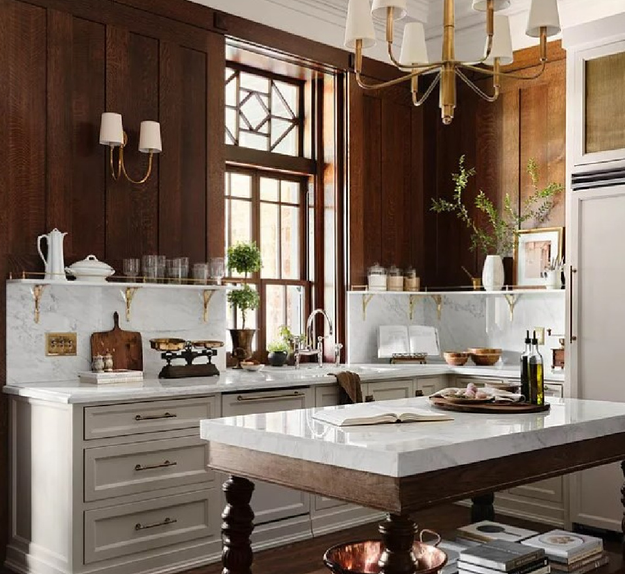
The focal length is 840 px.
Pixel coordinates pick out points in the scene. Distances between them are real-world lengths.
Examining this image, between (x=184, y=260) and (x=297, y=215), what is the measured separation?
1447 millimetres

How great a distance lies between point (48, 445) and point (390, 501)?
7.39ft

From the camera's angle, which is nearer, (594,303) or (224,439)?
(224,439)

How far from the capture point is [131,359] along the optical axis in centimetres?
482

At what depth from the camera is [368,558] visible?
10.3 feet

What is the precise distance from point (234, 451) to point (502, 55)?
7.08 feet

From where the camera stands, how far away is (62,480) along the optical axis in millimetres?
3879

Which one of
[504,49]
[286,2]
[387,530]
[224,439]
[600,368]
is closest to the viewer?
[387,530]

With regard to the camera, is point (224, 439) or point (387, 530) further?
point (224, 439)

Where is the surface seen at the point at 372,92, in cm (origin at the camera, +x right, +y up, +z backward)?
(45, 146, -635)

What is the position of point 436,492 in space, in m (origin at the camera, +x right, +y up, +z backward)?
(0.35, -0.59, -2.40)

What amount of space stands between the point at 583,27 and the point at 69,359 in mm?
3489

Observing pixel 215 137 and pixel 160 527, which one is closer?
pixel 160 527

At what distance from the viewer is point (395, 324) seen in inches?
254

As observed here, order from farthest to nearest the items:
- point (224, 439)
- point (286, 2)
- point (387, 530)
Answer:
1. point (286, 2)
2. point (224, 439)
3. point (387, 530)

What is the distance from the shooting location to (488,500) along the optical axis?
3876 millimetres

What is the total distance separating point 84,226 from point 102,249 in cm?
16

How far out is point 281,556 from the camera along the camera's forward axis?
14.6 feet

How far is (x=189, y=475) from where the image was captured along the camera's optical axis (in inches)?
167

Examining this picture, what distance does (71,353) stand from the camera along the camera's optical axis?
182 inches

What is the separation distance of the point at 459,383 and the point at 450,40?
2824mm

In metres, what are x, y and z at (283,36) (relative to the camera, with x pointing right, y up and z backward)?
(-0.20, 1.68, -5.69)

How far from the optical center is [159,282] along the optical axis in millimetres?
4903
